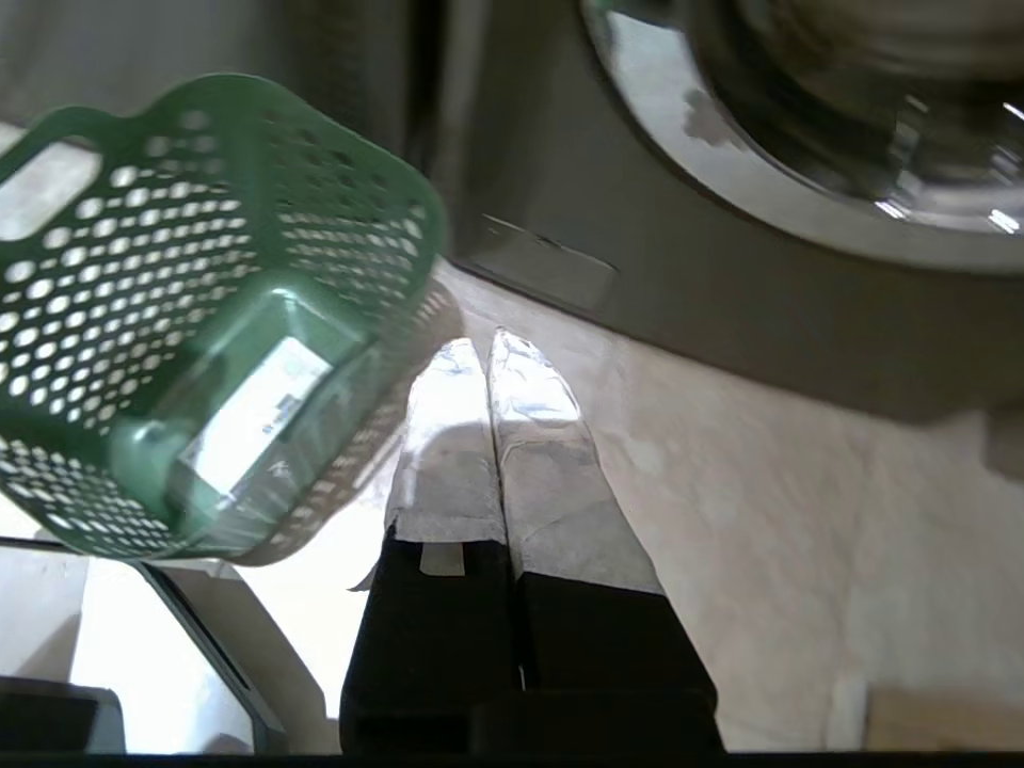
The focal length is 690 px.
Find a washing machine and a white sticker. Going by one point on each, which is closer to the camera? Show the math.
Washing machine: at (778, 179), depth ≈ 49.1 cm
White sticker: at (223, 454), depth ≈ 78.8 cm
Comparison: 49.1 < 78.8
Closer: washing machine
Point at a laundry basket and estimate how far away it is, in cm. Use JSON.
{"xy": [152, 353], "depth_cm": 75.2}
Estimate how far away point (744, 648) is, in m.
0.737
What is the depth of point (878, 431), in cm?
80.9
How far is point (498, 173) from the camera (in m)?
0.651
